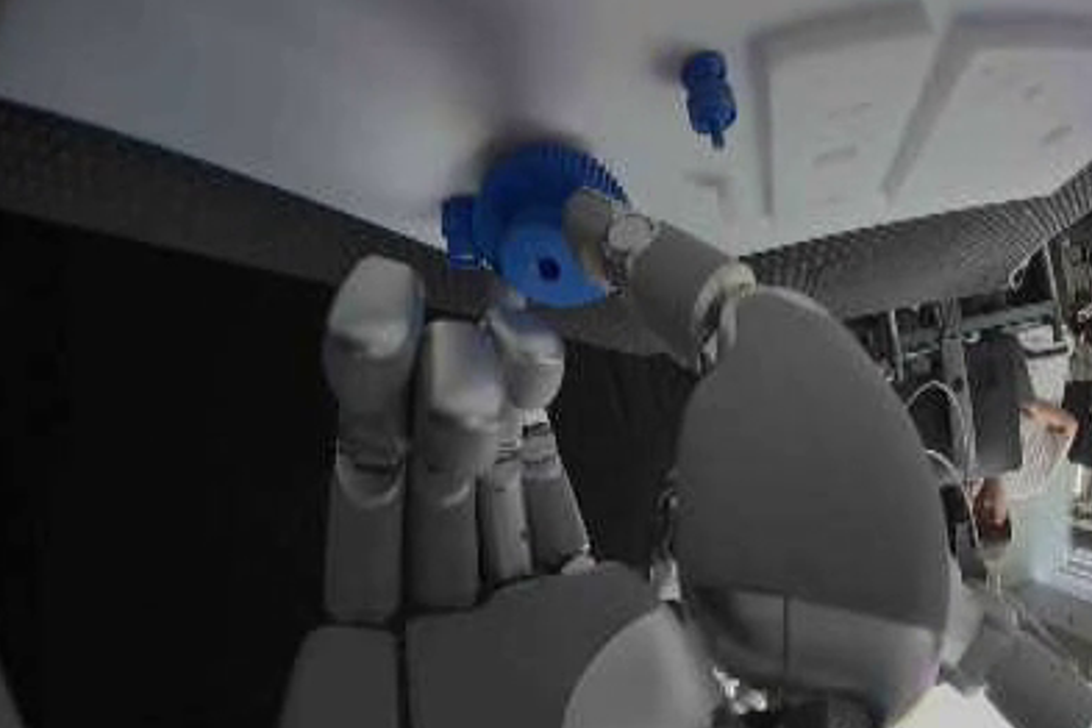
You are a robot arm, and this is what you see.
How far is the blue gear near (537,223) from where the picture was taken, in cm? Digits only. 11.7
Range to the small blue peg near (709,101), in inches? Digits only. 3.5
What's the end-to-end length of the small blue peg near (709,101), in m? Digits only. 0.024
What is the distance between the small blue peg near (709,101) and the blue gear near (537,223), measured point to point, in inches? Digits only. 2.4
